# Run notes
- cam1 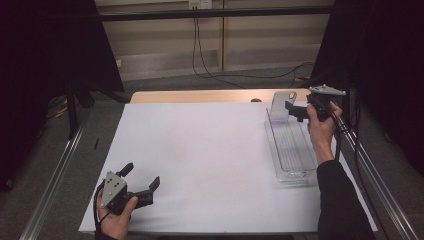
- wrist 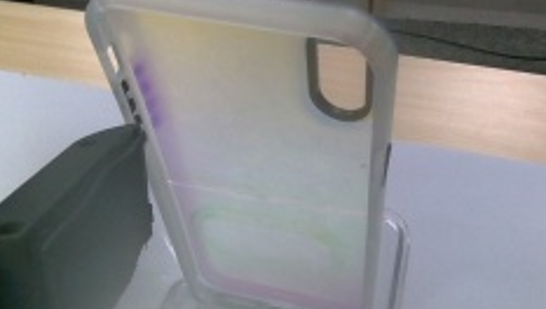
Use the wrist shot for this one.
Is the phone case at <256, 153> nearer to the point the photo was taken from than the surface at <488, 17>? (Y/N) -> Y
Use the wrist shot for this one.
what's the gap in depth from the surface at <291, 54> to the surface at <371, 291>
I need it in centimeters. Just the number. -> 7
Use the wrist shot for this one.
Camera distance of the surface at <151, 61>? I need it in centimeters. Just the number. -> 13
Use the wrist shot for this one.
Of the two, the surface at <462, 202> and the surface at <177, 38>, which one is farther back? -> surface at <462, 202>
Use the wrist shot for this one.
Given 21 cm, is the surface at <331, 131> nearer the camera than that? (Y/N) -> Y
